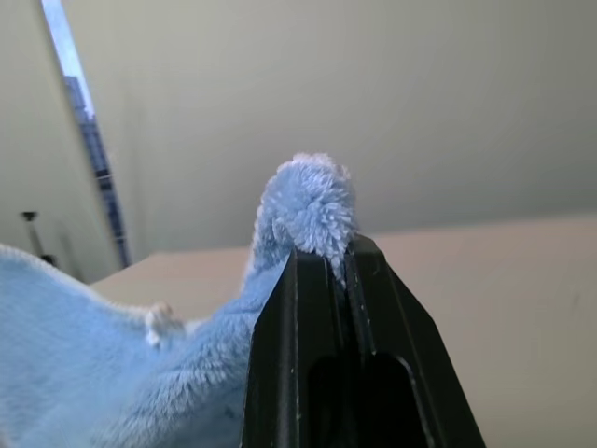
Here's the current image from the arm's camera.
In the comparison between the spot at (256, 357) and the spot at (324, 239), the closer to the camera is the spot at (256, 357).
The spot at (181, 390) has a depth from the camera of 8.2 centimetres.
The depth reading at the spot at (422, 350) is 6.2 centimetres.
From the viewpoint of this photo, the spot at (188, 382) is 8.2 centimetres away.
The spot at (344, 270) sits 7.9 centimetres from the camera.
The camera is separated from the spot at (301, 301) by 6.8 centimetres.
